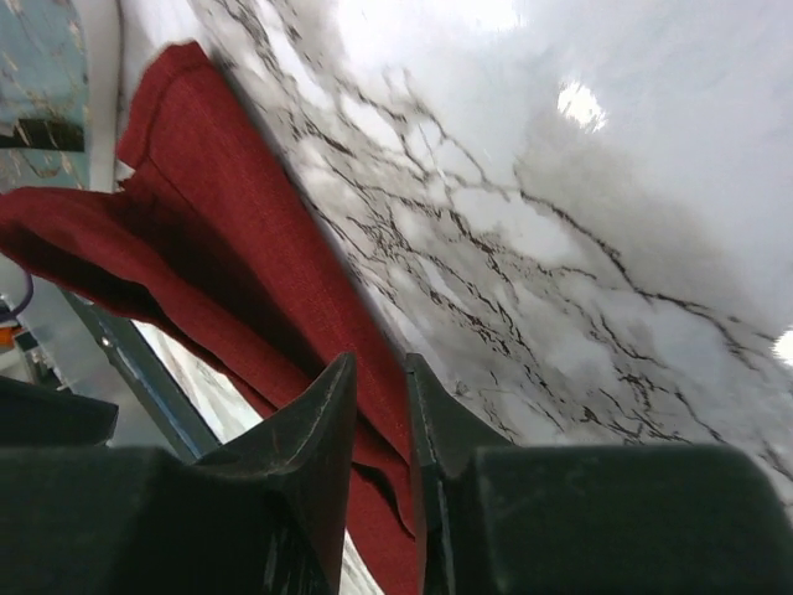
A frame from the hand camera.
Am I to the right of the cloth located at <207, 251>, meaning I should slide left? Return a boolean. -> true
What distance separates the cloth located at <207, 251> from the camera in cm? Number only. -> 19.2
